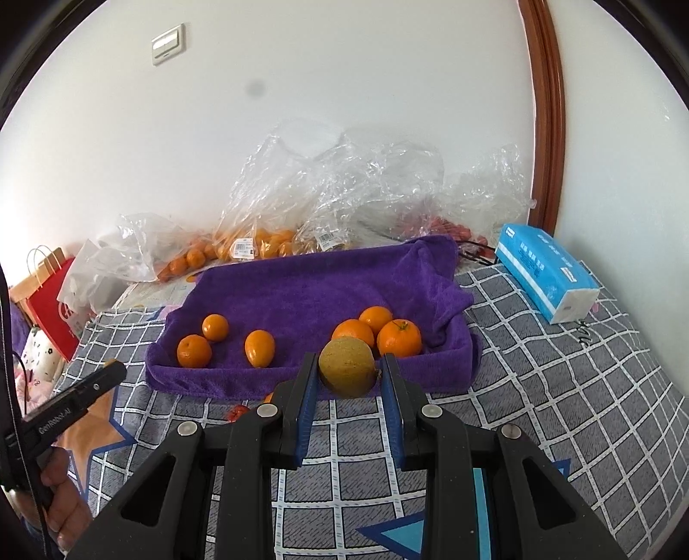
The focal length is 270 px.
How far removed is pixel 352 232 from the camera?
39.8 centimetres

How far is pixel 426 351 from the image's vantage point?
24.5 centimetres

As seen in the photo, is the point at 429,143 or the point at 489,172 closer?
the point at 489,172

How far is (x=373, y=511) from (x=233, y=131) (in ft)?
1.969

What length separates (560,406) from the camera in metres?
0.171

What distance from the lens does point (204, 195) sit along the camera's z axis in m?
0.484

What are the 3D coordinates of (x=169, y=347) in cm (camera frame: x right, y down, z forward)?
(-20.7, 6.2, 24.9)

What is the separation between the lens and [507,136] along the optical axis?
421 millimetres

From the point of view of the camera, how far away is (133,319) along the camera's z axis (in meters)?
0.344

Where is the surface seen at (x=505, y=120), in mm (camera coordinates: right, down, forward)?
(330, -366, 401)

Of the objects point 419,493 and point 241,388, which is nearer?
point 419,493

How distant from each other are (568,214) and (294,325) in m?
0.595

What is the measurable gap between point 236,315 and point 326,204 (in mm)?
218

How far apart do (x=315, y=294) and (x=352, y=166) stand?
0.617ft

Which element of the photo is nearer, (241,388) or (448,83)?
(241,388)

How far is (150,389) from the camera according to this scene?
0.228m

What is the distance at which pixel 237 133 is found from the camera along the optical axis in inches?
16.50

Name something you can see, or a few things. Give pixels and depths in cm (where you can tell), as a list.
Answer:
- red paper bag (48, 302)
- small red fruit (237, 412)
- blue tissue pack (545, 272): 25.5 cm
- similar brownish-yellow fruit (347, 373): 10.6 cm
